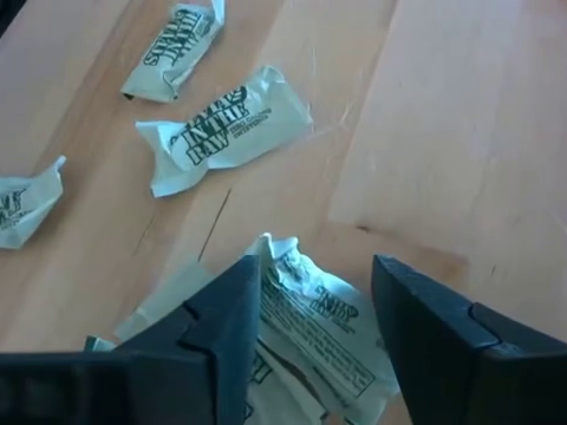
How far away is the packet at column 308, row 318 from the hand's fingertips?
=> Around 1.3 cm
